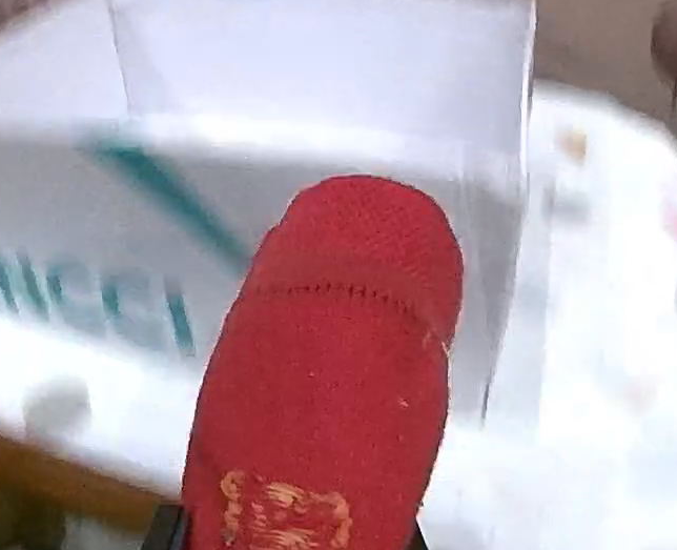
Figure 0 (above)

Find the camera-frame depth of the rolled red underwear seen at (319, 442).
9.7 cm from the camera.
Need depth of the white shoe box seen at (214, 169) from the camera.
That's 20.7 cm.
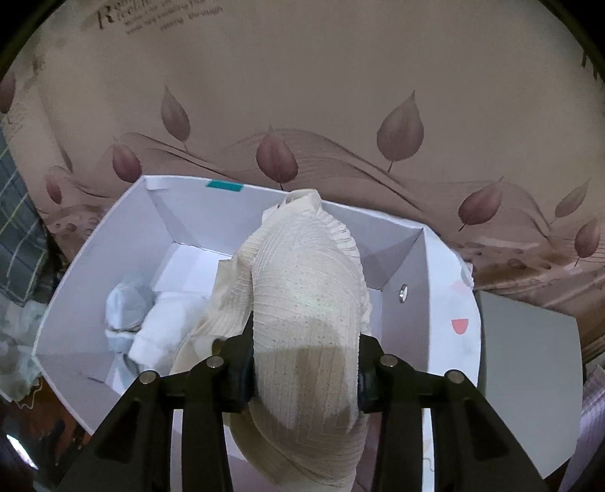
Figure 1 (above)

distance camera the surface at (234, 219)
Close to 23.3 cm.
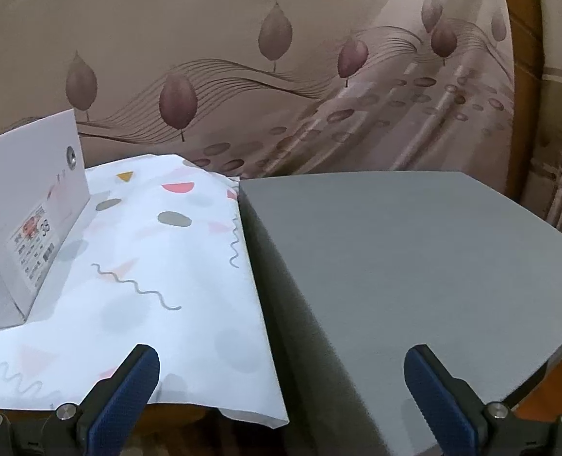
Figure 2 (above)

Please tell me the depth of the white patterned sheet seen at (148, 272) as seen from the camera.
Looks like 18.5 cm.
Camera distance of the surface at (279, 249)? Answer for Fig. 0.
Estimated at 12.3 cm.
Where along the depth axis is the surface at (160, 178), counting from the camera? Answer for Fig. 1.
Approximately 20.8 cm.
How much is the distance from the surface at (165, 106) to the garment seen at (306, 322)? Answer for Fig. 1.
Roughly 33.9 cm.
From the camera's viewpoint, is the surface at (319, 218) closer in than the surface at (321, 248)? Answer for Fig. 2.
No
